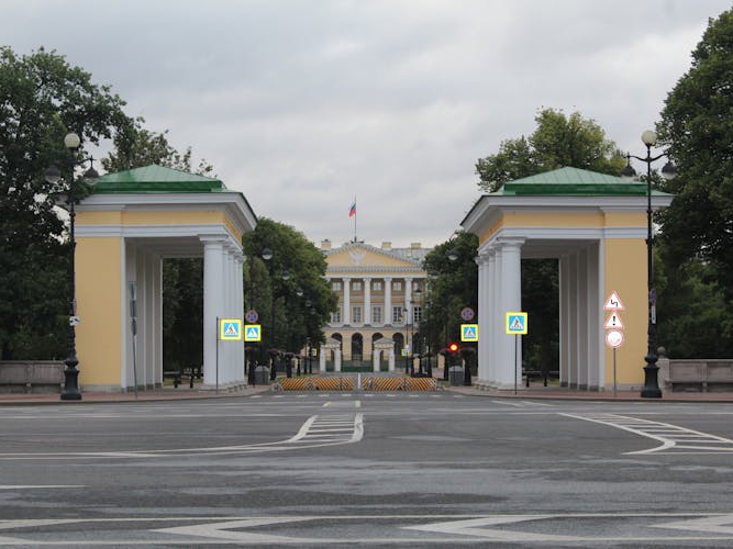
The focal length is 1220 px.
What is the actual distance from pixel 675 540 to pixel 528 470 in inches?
209

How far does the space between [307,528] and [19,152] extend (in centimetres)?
4104

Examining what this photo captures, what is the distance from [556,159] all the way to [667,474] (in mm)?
61162

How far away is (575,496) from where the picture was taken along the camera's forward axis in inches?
443

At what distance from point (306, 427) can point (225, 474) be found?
9.15 meters

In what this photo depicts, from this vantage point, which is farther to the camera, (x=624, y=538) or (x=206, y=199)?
(x=206, y=199)

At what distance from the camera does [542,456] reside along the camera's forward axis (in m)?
15.9

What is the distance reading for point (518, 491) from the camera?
38.5 ft

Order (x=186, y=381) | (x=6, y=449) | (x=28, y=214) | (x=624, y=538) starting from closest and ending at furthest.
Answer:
1. (x=624, y=538)
2. (x=6, y=449)
3. (x=28, y=214)
4. (x=186, y=381)

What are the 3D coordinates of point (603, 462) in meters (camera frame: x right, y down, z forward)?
(2.88, 2.29, 14.80)

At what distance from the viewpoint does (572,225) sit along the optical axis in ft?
168

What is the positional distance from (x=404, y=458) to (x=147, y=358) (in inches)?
1712

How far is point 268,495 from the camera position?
11.5 metres

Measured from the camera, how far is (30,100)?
48.1m

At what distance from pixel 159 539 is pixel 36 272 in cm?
4171

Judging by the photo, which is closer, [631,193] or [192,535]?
[192,535]

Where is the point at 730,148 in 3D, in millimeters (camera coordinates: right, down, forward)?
(15233, -5270, 51039)

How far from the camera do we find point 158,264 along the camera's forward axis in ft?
204

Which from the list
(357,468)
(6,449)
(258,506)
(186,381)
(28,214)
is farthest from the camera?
(186,381)

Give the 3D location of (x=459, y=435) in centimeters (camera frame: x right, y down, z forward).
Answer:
(155, 268, 2023)

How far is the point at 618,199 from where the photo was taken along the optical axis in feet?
167

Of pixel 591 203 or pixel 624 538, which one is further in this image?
pixel 591 203

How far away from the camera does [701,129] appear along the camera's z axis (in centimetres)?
5140
